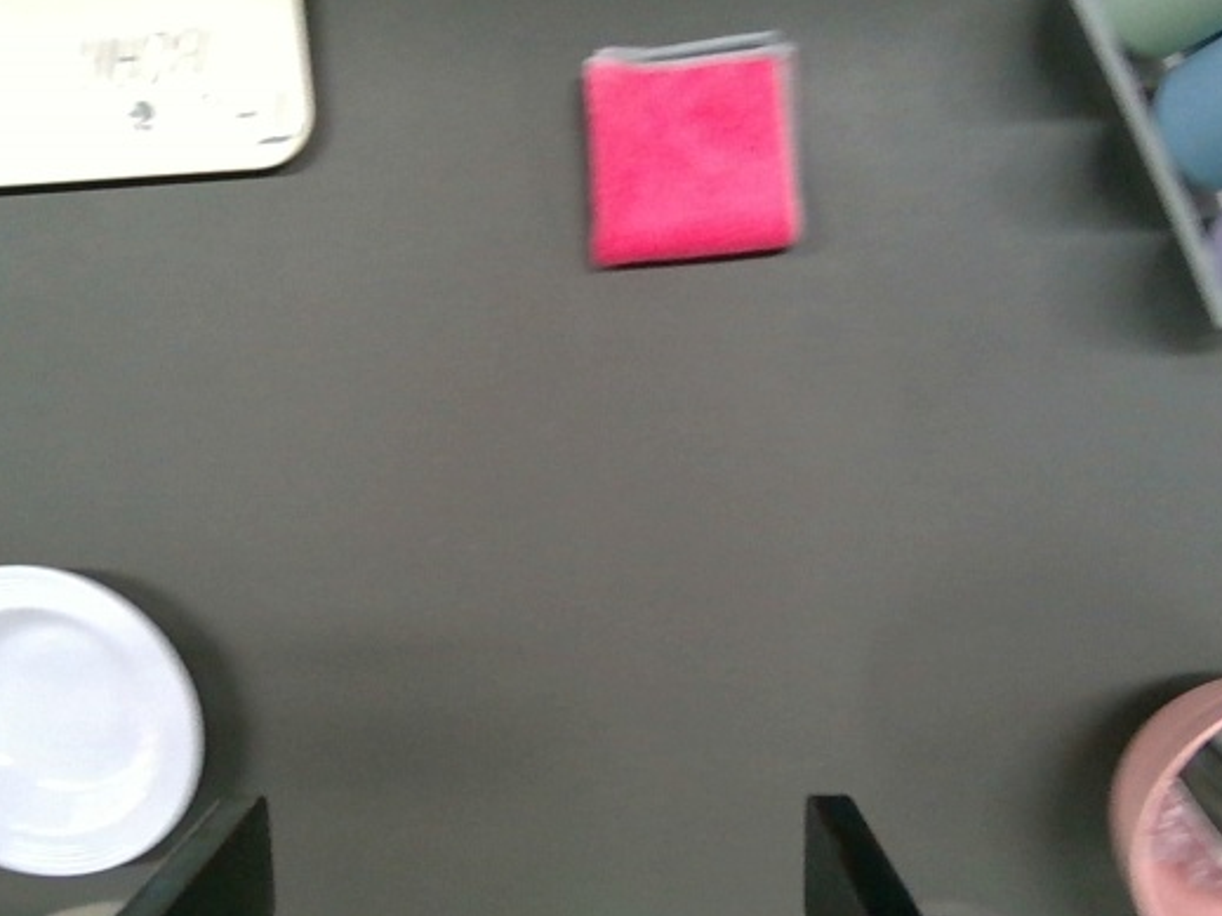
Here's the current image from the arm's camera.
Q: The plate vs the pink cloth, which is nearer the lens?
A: The pink cloth
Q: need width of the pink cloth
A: Approx. 119 millimetres
